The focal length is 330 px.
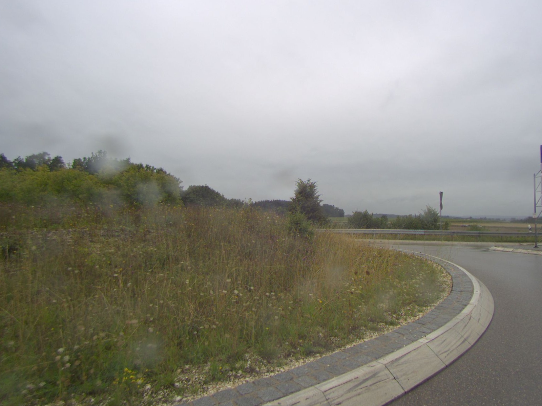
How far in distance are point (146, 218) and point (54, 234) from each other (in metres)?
2.47

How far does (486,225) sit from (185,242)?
102ft

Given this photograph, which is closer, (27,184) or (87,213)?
(87,213)

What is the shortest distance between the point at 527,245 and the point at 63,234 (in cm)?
1965

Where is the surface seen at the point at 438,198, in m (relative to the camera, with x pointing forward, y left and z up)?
(26.56, -13.45, 0.39)

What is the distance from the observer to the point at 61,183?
1107 centimetres

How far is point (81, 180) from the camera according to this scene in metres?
10.5

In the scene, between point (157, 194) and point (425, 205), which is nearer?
point (157, 194)

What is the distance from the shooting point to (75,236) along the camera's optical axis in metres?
5.92

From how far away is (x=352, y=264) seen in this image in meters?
8.04

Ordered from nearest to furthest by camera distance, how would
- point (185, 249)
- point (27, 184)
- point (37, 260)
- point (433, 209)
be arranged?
1. point (37, 260)
2. point (185, 249)
3. point (27, 184)
4. point (433, 209)

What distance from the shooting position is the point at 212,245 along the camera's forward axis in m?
7.06

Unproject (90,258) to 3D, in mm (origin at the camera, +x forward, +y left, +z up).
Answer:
(5146, 2763, -819)

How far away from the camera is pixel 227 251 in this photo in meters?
6.94

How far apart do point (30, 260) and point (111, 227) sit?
204 cm

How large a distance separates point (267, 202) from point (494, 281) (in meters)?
8.01

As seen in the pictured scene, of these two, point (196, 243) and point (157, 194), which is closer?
point (196, 243)

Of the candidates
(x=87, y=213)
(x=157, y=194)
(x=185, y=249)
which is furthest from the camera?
(x=157, y=194)

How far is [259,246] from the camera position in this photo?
7205 mm

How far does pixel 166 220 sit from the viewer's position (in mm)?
8356

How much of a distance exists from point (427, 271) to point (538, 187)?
577 inches

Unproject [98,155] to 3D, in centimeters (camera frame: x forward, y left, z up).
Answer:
(5134, 2642, 693)

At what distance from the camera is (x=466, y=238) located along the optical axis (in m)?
24.8
